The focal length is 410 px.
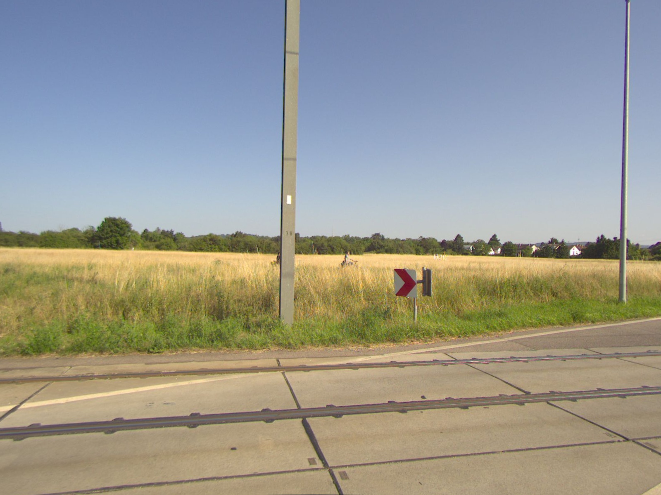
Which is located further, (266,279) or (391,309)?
(266,279)

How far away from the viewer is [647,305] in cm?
1080

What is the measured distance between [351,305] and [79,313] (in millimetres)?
4918

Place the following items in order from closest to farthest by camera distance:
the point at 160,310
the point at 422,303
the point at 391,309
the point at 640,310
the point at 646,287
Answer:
the point at 160,310
the point at 391,309
the point at 422,303
the point at 640,310
the point at 646,287

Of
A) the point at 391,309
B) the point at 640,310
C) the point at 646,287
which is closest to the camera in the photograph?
the point at 391,309

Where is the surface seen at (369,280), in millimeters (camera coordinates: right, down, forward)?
(908, 765, 9756)

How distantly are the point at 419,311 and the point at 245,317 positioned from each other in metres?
3.67

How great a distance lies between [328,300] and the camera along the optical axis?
28.0 ft

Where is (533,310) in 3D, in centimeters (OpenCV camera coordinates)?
(460, 138, 938)

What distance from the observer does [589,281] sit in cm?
1324

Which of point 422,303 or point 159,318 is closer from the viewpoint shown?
point 159,318

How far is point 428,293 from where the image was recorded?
9.47 meters

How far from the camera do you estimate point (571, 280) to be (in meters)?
13.0

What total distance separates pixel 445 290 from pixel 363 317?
3.37 meters

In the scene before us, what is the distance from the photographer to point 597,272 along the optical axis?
556 inches

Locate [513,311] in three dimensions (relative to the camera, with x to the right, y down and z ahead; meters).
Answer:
(4.06, 1.37, 9.18)

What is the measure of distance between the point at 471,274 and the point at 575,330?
12.6 ft

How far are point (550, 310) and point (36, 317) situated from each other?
10.1m

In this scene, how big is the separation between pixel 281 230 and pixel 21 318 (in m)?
4.44

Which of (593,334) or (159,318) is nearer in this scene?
(159,318)

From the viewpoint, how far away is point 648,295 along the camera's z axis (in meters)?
12.1

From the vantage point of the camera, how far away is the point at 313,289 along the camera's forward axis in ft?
29.1

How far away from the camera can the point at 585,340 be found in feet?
23.8
